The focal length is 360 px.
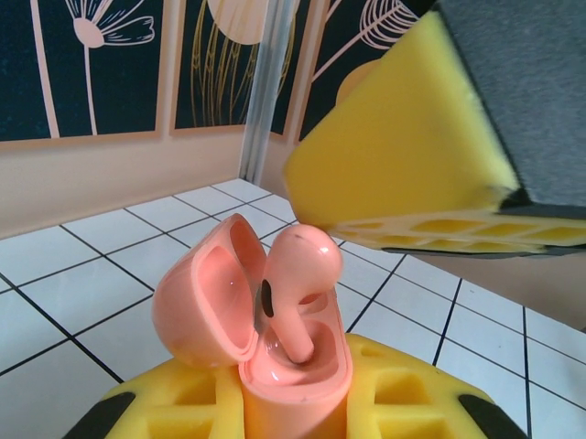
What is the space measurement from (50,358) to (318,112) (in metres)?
0.631

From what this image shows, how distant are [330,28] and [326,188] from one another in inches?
29.14

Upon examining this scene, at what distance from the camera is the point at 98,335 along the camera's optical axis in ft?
1.137

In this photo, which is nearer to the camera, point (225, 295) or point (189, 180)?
point (225, 295)

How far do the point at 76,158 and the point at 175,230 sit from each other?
0.562 ft

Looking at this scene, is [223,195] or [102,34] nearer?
[102,34]

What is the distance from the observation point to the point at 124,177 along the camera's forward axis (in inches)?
23.53

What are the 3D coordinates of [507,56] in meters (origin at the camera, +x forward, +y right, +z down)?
(0.057, 0.035, -0.026)

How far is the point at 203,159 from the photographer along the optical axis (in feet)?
2.443

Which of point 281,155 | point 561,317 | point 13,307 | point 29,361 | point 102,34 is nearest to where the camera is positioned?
point 29,361

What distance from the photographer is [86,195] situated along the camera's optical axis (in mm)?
549

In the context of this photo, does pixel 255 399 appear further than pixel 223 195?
No

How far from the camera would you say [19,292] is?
0.373m

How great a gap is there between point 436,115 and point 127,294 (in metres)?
0.419

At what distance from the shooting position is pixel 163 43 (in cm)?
56.1

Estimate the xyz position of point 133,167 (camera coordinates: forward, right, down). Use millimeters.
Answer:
(605, -265, -90)

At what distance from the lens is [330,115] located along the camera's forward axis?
0.069m

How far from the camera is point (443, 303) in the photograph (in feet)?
1.759

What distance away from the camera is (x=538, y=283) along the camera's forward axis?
2.061ft

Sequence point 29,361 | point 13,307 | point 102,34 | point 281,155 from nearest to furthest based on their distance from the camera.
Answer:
point 29,361
point 13,307
point 102,34
point 281,155

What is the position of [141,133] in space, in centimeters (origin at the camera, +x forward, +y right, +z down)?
(59.4, -24.7, -14.4)

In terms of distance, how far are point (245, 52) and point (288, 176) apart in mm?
737

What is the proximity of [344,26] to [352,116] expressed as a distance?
0.726 m
